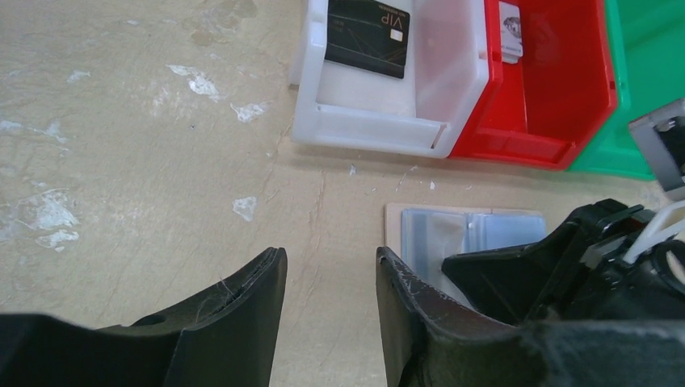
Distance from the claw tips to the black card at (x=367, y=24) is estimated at 22 centimeters.
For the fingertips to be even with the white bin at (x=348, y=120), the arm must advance 11 centimeters.
